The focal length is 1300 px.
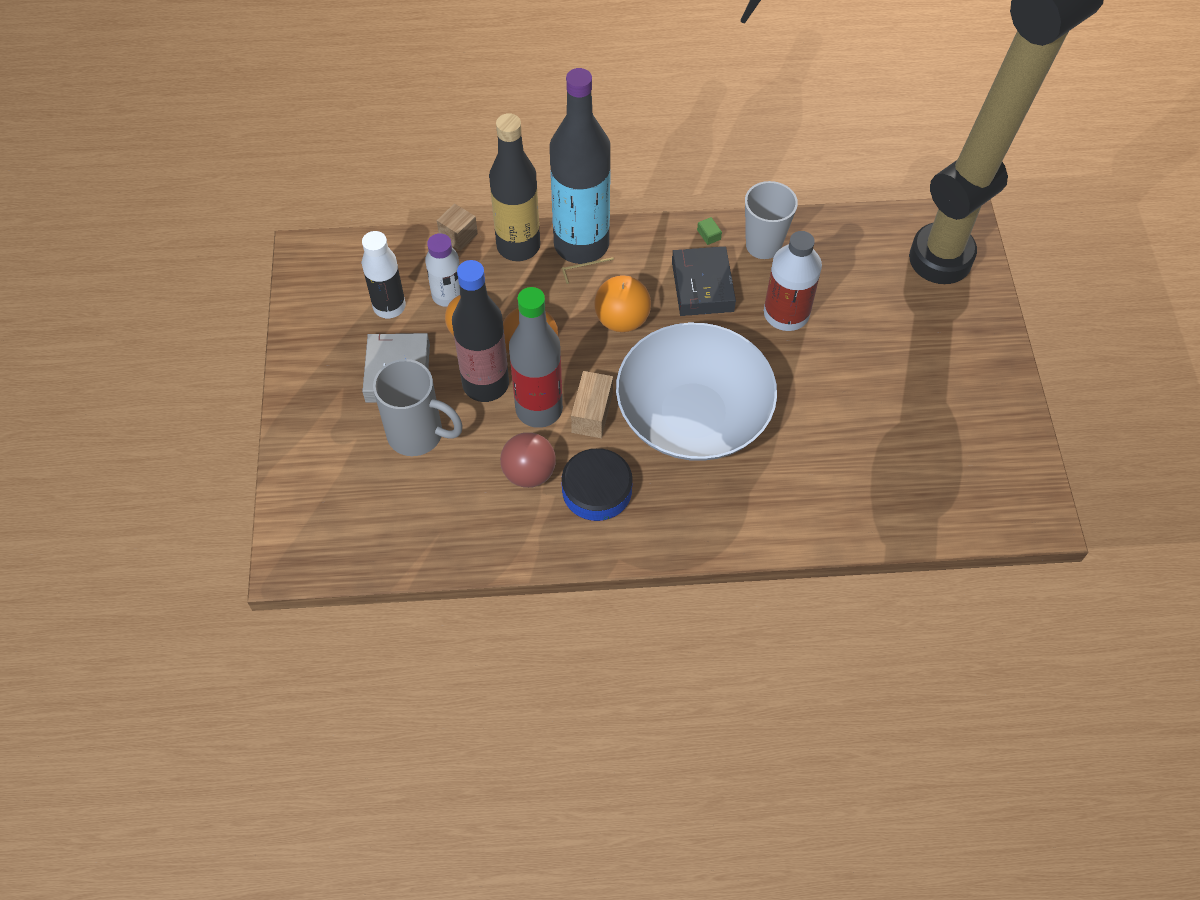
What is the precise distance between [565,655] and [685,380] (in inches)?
29.31

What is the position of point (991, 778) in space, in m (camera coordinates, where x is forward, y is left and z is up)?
(2.131, -0.640, -0.537)

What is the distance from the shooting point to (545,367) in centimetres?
151.6

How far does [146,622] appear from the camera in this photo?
226.2cm

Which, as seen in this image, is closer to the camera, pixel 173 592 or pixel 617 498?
pixel 617 498

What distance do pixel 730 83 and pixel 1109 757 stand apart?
1.619 meters

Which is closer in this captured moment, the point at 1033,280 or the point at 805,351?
the point at 805,351

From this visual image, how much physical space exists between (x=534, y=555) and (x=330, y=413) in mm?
327

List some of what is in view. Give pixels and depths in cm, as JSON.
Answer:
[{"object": "bottle", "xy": [793, 283], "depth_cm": 161.5}]

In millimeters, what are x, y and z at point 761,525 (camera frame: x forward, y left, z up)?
(1562, -194, -91)

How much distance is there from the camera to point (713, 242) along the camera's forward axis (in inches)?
69.79

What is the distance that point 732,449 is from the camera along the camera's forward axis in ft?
5.181

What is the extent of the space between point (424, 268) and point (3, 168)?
149.6 cm

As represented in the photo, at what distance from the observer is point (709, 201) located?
2734 millimetres

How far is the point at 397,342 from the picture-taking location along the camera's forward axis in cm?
165.9

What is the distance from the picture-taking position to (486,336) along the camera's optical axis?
1528mm

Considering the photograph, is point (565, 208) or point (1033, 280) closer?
point (565, 208)

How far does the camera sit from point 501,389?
164.0 centimetres
